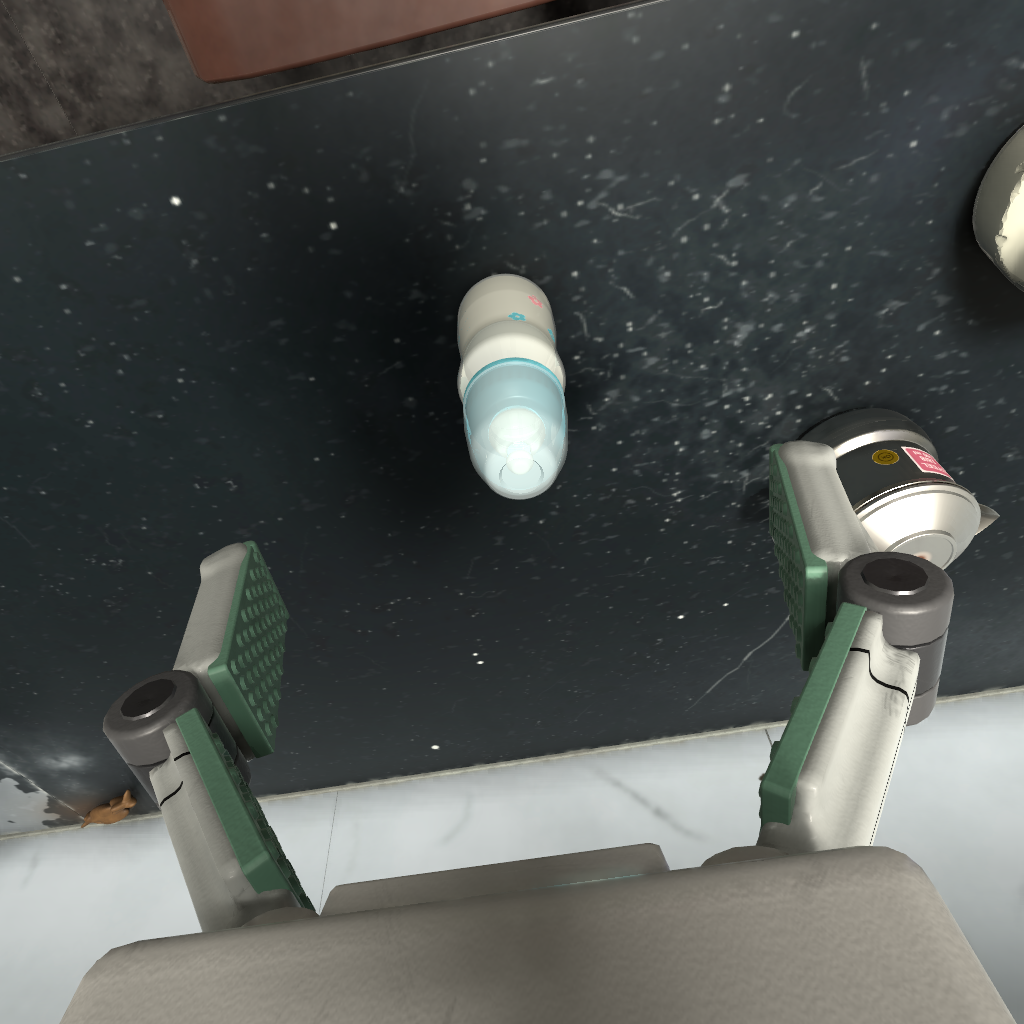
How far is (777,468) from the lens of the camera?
140 millimetres

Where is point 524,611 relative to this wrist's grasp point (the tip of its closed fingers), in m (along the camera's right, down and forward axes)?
(0.010, 0.072, 0.354)

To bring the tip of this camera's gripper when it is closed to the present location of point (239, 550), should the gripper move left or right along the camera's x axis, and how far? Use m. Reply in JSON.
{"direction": "left", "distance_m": 0.066}

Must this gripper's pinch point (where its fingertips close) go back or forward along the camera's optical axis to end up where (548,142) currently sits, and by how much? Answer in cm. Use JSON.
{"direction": "forward", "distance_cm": 13.7}

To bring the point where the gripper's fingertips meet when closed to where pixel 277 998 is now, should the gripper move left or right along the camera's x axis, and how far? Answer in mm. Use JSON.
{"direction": "left", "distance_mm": 20}

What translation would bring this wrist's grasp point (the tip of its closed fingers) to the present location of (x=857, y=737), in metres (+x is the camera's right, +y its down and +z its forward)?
(0.046, 0.023, -0.073)

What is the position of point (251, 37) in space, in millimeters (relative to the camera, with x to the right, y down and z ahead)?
(-169, -308, 415)

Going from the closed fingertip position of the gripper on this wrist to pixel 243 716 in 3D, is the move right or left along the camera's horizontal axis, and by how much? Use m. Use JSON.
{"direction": "left", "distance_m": 0.052}

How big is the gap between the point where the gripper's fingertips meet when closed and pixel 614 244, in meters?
0.228

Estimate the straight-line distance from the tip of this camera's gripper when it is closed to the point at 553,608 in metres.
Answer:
0.362

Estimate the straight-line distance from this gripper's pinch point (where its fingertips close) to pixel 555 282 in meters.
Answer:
0.222

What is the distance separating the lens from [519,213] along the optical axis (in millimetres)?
315

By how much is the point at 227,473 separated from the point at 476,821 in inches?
16.67

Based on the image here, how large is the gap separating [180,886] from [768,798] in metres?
0.749

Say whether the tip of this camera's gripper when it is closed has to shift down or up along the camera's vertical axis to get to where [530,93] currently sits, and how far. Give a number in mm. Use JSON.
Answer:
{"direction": "up", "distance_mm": 191}

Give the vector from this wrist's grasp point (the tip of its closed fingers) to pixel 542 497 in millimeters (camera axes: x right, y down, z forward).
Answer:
(20, -17, 277)

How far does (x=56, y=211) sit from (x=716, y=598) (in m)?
0.483

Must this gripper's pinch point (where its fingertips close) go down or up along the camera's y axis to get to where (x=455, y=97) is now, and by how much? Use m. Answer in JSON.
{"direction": "up", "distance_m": 0.189}

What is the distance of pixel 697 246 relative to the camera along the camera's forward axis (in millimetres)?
330

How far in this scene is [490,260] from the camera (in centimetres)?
32.9
